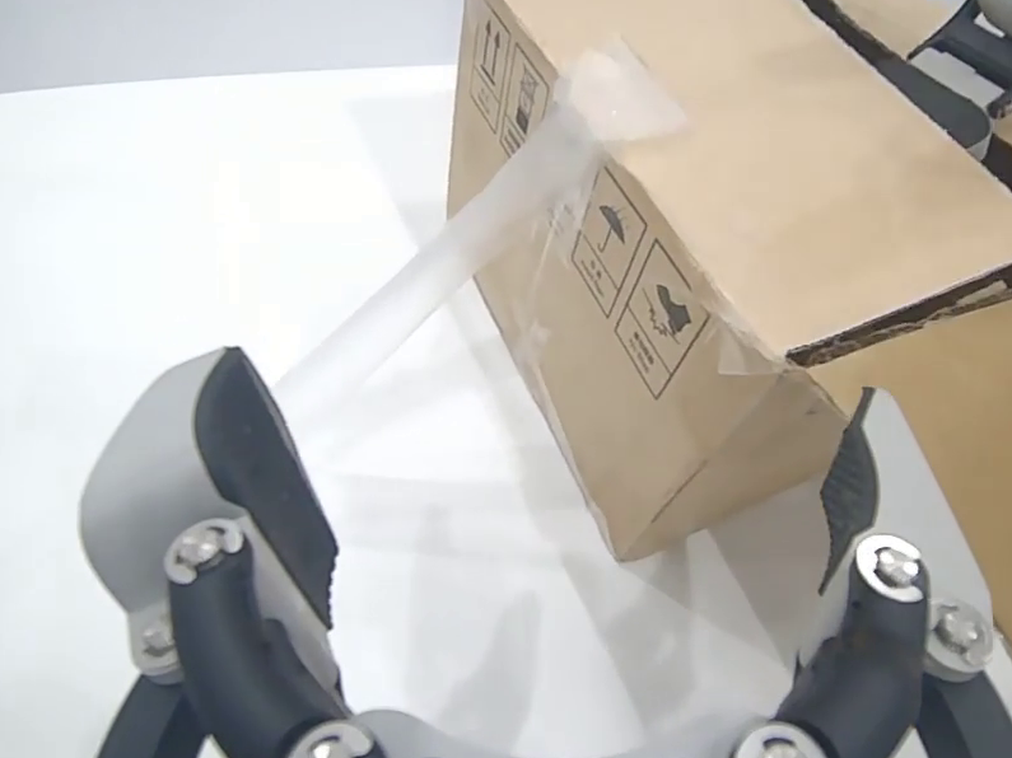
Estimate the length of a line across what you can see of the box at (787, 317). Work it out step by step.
Real size ~ 20.8 cm
Edges: (604, 531), (944, 134)
Apparent size = sqrt((944 - 604)**2 + (531 - 134)**2) = 523 px
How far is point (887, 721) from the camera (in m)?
0.066
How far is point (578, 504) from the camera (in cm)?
29.8
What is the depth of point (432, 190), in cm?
41.1
